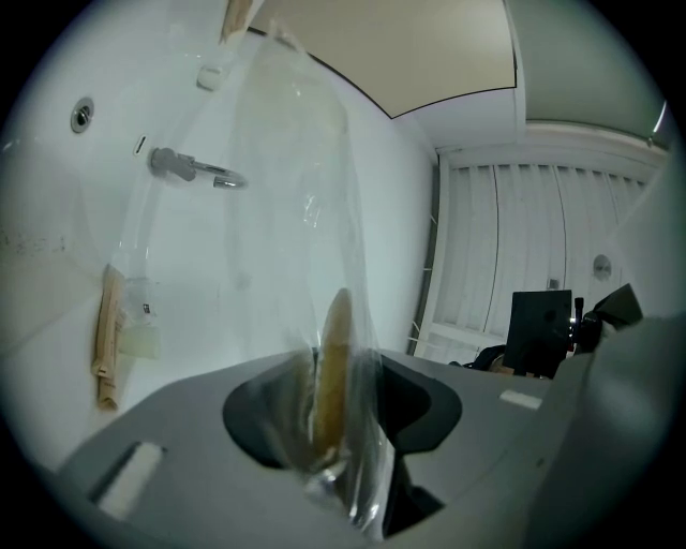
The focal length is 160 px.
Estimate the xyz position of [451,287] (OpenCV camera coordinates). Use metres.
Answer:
(1.124, 0.153, 1.489)

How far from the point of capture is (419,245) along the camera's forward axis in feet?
4.673

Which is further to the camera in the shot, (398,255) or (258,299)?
(398,255)

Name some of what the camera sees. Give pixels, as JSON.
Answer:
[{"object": "metal fitting", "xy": [193, 168]}, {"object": "film", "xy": [269, 193]}]

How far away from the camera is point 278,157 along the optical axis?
1.546 ft

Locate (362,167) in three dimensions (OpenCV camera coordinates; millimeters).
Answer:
(104, -557, 763)

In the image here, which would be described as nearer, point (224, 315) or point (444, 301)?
point (224, 315)

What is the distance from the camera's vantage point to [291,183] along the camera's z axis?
524 millimetres

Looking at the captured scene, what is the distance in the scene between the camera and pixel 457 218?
59.61 inches

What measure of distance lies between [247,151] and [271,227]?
26.6 centimetres

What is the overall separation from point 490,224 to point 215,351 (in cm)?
223.1

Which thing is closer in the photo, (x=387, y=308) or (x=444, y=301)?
(x=387, y=308)

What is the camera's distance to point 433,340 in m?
1.476

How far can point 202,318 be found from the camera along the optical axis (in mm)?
375

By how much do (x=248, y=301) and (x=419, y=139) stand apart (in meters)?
1.989

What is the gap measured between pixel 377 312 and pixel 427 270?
897mm

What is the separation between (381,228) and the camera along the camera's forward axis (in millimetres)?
938

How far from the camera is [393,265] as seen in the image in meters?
1.105
